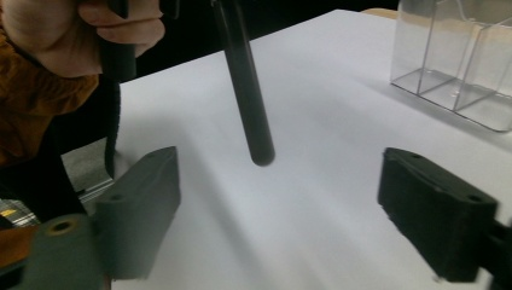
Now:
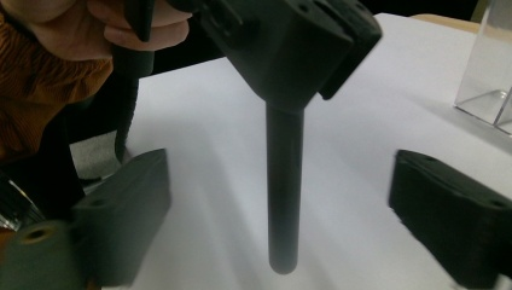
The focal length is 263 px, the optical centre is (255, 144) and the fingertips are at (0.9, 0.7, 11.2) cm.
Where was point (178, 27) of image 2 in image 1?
[154, 22]
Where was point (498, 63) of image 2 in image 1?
[416, 45]
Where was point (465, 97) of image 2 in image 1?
[398, 75]
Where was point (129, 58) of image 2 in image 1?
[116, 60]
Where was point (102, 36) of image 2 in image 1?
[92, 44]
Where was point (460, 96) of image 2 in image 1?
[394, 74]
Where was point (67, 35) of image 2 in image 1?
[64, 53]
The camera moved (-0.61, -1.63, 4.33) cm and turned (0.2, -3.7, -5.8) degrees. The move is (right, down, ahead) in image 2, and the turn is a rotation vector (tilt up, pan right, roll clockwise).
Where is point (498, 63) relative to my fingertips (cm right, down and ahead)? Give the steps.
Match in image 1: (416, 45)
Lens distortion: small
Without the rotation = (416, 45) rotated by (-0.2, 3.7, 5.8) degrees = (450, 60)
Parallax in x = 450 - 498 = -48 px
Pixels from centre = 450 - 255 = 195 px
Depth = (focal length * move right - pixels from centre * move ahead) / parallax = (263 * (-0.61) - 195 * 4.33) / (-48) = (-160.43 - 844.35) / (-48) = -1004.78 / (-48) = 20.9 cm
Right of the camera: about 19.5 cm
Down from the camera: about -6.4 cm
Offset = (right, down, depth) - fingertips = (19.5, -6.4, 20.9) - (0.9, 0.7, 11.2) = (18.6, -7.1, 9.7) cm
Would closing now pinch that exact spot? no
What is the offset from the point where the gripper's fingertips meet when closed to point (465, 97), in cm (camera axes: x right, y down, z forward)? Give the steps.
Match in image 1: (398, 75)
Lens distortion: small
Without the rotation = (398, 75) rotated by (-0.2, 3.7, 5.8) degrees = (427, 90)
Parallax in x = 427 - 465 = -38 px
Pixels from centre = 427 - 255 = 172 px
Depth = (focal length * move right - pixels from centre * move ahead) / parallax = (263 * (-0.61) - 172 * 4.33) / (-38) = (-160.43 - 744.76) / (-38) = -905.19 / (-38) = 23.8 cm
Right of the camera: about 19.2 cm
Down from the camera: about -4.3 cm
Offset = (right, down, depth) - fingertips = (19.2, -4.3, 23.8) - (0.9, 0.7, 11.2) = (18.3, -5.0, 12.6) cm
Would closing now pinch that exact spot? no
